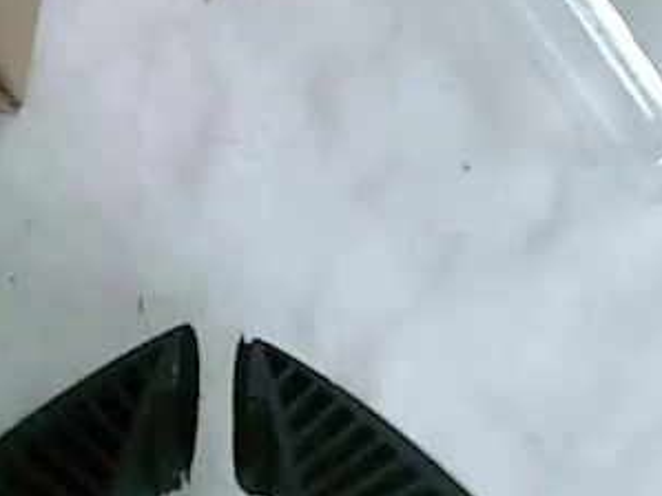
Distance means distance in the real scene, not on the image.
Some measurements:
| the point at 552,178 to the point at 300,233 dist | 0.05 m |
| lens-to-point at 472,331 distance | 0.19 m |
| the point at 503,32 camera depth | 0.19 m |
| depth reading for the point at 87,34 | 0.18 m |
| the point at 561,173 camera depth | 0.19 m |
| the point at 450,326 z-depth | 0.19 m |
